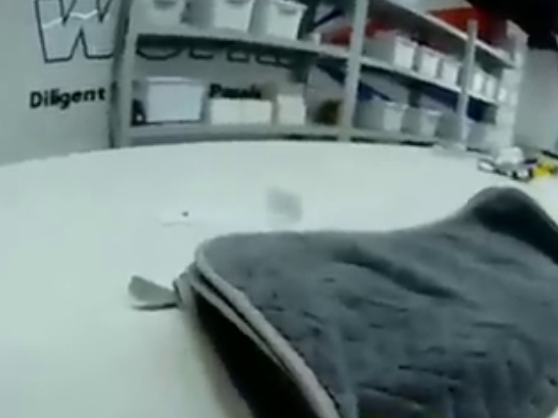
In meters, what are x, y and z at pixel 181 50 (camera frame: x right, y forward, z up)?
(-0.712, 2.456, 1.133)

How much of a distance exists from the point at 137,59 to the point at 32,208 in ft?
7.39

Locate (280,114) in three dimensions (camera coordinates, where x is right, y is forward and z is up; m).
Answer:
(0.001, 2.639, 0.678)

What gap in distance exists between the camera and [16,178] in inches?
22.69

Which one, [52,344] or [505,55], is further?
[505,55]

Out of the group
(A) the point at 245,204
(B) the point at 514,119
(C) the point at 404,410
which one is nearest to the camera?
(C) the point at 404,410

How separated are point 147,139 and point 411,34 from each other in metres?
2.85

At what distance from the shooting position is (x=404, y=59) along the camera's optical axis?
9.350ft

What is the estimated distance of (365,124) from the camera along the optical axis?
3.16m

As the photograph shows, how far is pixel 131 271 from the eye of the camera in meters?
0.27

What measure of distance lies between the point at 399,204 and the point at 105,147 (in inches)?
92.86

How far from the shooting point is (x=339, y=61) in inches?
125.85

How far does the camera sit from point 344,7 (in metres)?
2.97

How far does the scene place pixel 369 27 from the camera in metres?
3.24

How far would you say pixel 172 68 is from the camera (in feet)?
8.09

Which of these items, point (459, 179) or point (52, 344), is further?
point (459, 179)

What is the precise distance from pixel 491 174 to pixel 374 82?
2.79 metres

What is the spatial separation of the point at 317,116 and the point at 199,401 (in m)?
3.24

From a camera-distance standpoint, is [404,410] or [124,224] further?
[124,224]

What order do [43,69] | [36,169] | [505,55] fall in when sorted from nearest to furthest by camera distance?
[36,169] → [43,69] → [505,55]

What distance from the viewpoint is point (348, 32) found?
307.7 cm

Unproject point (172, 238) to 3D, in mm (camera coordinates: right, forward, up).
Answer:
(-97, 334, -24)

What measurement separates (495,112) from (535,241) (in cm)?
480.4
